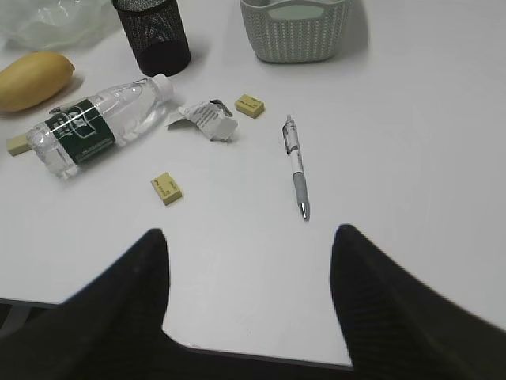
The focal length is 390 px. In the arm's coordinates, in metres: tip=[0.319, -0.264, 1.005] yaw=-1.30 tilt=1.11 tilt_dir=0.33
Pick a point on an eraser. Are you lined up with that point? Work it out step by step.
Eraser: pixel (168, 188)
Going straight down, the gripper lands: below the picture
Error right in the picture ≈ -0.112 m
Error up in the picture ≈ 0.196 m
Picture right, in the arm's axes = (cos(yaw), sin(yaw)) = (cos(-1.30), sin(-1.30)) = (0.267, -0.964)
Picture up, in the arm's axes = (-sin(yaw), cos(yaw)) = (0.964, 0.267)
Move = error right × picture right + error up × picture up = -0.112 × (0.267, -0.964) + 0.196 × (0.964, 0.267) = (0.159, 0.160) m
Target = tip + move = (0.319, -0.264) + (0.159, 0.160) = (0.478, -0.104) m
Distance to move = √(0.159² + 0.160²) = 0.226 m
Lined up (within 0.02 m)? 0.226 ≥ 0.02, so no
